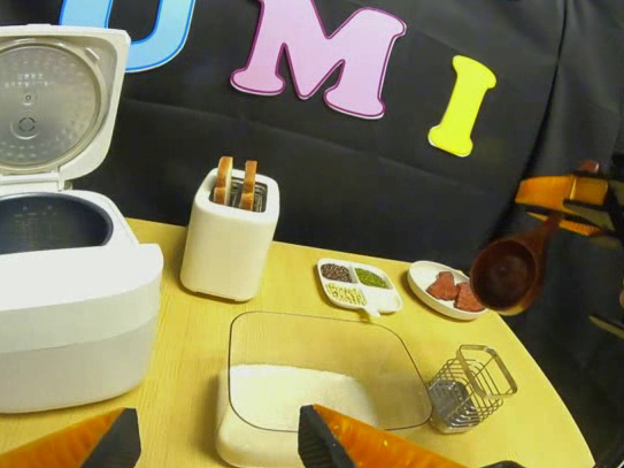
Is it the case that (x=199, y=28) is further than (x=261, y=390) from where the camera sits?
Yes

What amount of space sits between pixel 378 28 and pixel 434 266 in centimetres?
61.3

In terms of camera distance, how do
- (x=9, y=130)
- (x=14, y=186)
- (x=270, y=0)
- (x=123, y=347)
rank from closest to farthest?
(x=123, y=347) < (x=9, y=130) < (x=14, y=186) < (x=270, y=0)

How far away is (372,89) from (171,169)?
18.97 inches

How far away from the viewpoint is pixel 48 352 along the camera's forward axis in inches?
8.26

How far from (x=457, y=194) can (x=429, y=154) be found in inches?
5.64

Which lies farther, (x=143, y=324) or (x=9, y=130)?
(x=9, y=130)

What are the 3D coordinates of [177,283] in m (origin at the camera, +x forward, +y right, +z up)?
(0.541, -0.208, -0.088)

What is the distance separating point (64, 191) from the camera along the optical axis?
41.9 centimetres

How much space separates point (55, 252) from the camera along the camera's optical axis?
0.227m

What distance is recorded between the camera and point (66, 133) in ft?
1.257

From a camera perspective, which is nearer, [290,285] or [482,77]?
[290,285]

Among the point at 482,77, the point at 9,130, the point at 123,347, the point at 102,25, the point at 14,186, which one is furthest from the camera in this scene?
the point at 482,77

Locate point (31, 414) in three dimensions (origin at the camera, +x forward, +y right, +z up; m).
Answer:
(0.242, -0.264, -0.207)

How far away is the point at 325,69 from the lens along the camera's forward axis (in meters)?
0.712

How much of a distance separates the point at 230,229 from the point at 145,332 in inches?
9.04

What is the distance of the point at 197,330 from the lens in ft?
1.507

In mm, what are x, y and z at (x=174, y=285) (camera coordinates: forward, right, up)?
(532, -210, -91)

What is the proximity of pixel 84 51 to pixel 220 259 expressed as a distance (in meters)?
0.365

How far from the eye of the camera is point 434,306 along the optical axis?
0.673m

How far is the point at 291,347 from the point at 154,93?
594 millimetres

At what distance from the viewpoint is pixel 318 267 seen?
2.272ft

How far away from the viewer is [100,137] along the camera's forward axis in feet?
1.366
